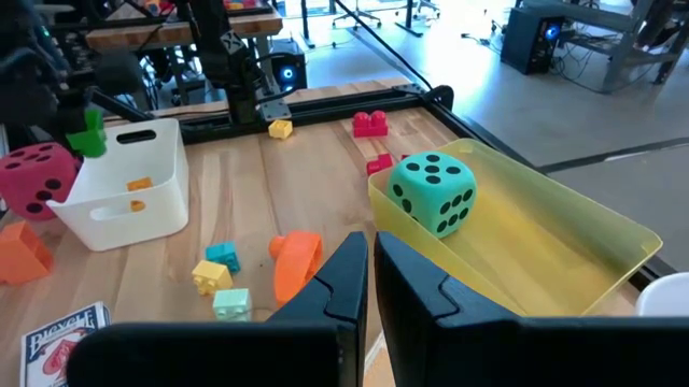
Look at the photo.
[request] By how much should the gripper move forward to bring its tips level with the yellow tray at (544, 248)?
A: 16.2 centimetres
B: 27.2 centimetres
[reply] B
[request] For the yellow tray at (544, 248), what's the left/right correction for the gripper?
A: 23.1 centimetres left
B: 23.1 centimetres right
[reply] B
[request] Side of the teal die at (432, 183) with respect to the end effector: left or right?
A: left
B: right
[reply] B
[request] Estimate the camera's range to the teal die at (432, 183).
A: 79.7 centimetres
B: 333.0 centimetres
C: 162.9 centimetres
D: 39.0 centimetres
[reply] D
